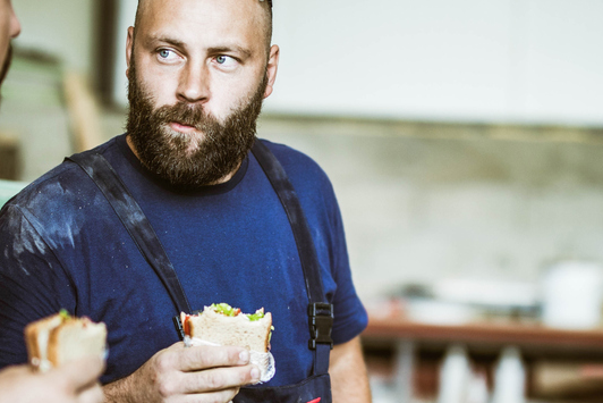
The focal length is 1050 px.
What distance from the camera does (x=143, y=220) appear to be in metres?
1.79

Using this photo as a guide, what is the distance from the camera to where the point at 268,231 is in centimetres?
194

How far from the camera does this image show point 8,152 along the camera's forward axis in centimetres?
465

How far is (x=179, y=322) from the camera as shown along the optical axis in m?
1.77

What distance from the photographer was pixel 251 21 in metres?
1.90

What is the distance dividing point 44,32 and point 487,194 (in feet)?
8.57

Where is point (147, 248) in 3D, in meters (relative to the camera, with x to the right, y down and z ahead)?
(-0.26, 0.08, 1.78)

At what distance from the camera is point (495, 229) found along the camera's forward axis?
6014 millimetres

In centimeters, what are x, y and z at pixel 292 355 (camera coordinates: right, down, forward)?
(-2, 28, 190)

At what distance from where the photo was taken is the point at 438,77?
6104 millimetres

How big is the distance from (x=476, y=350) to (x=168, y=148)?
4408 millimetres

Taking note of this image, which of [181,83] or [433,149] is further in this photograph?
[433,149]

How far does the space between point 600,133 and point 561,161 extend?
0.27 metres

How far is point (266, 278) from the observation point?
189cm

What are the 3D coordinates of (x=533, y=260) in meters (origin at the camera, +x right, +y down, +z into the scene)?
(1.33, 0.34, 6.00)

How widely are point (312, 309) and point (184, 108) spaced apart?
43cm

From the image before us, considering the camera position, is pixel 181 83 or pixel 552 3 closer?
pixel 181 83

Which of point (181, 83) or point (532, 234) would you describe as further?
point (532, 234)

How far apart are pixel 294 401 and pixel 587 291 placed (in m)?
3.82

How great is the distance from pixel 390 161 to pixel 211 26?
14.1 ft

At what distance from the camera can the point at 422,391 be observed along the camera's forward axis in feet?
18.5
